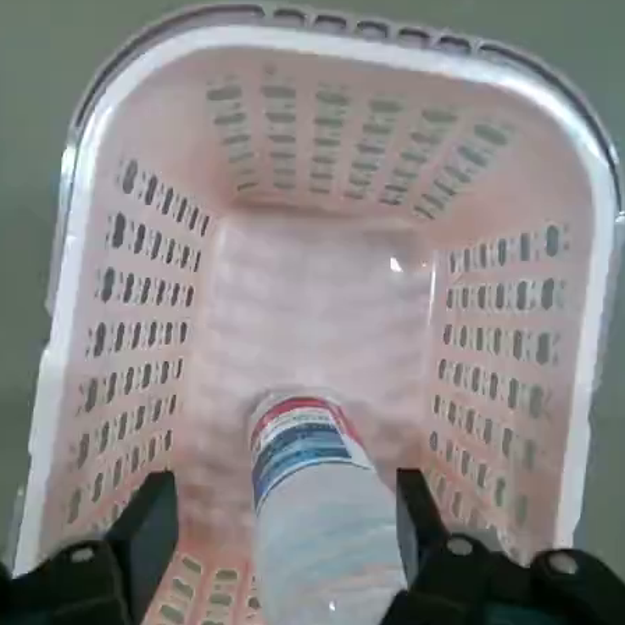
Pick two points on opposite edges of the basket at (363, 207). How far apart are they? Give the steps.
Actual span ≈ 19.3 cm
Opposite edges: (49, 295), (598, 361)
Span in the image = √((598 − 49)² + (361 − 295)²) = 553 px
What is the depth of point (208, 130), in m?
0.238
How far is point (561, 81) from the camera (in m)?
0.191
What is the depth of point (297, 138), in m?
0.252
